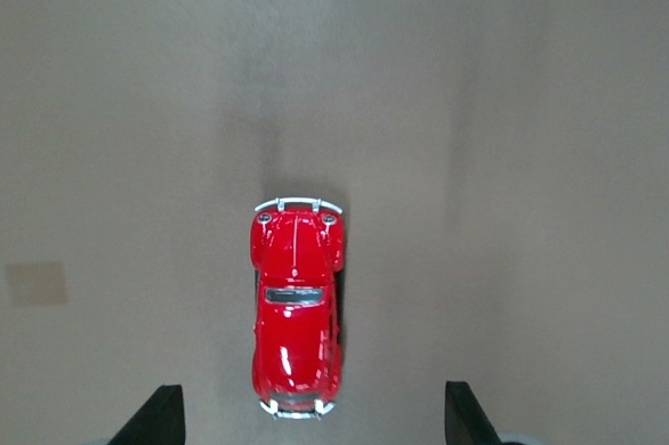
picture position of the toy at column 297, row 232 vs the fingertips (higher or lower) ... higher
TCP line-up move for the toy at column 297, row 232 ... 1.2 centimetres to the left / 5.5 centimetres up
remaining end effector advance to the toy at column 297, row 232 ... 4.7 centimetres
